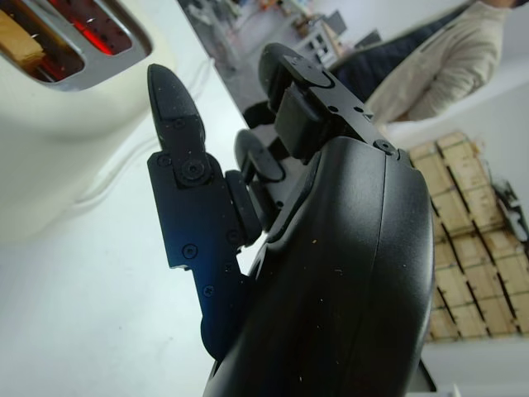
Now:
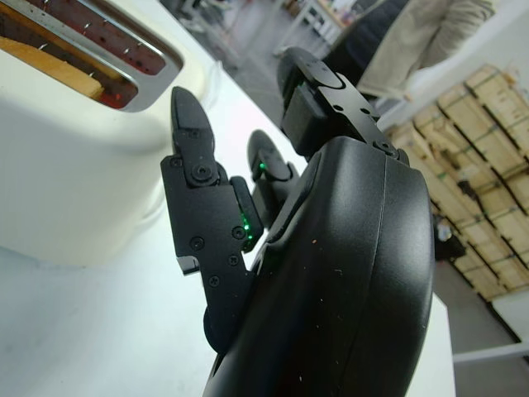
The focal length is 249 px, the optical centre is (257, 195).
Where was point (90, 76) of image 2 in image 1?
[32, 37]
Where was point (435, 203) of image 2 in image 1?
hidden
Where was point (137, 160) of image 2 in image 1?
[55, 146]
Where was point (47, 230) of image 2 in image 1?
out of view
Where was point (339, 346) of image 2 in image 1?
on the gripper
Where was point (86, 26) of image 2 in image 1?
out of view
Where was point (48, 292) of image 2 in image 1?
out of view
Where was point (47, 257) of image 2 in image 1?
out of view
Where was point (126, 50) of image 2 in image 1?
[90, 20]
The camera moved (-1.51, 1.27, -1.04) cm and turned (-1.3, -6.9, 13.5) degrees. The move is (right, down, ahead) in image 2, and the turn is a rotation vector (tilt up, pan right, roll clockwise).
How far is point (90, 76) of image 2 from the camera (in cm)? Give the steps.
Same point in image 1: (32, 37)
Lens distortion: too large to triangulate
Estimated depth ≈ 13.6 cm
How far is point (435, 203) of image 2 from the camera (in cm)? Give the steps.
Same point in image 1: hidden, so can't triangulate
Estimated depth ≈ 419.5 cm
